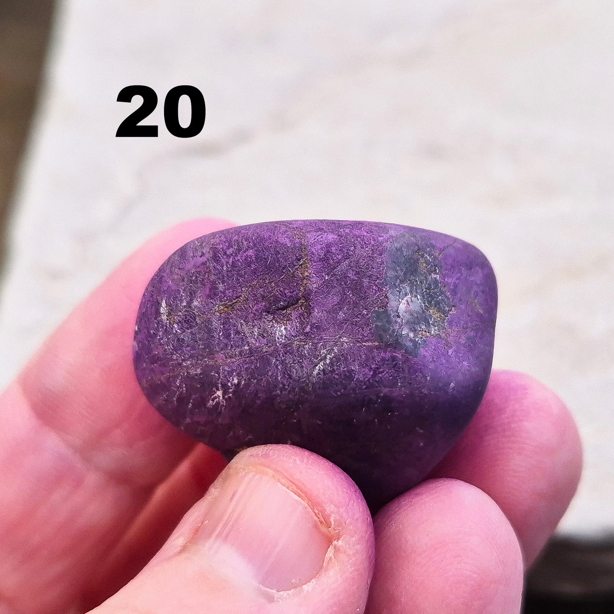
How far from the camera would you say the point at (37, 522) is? I'd estimate 13.3 cm.
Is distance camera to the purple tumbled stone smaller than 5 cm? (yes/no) No.
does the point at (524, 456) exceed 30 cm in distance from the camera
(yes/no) No.
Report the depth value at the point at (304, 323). 11.2 cm or so.
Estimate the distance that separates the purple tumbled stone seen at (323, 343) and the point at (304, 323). 0.3 cm
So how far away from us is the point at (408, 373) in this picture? Roughly 11.1 cm.
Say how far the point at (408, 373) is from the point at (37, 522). About 5.6 cm apart.
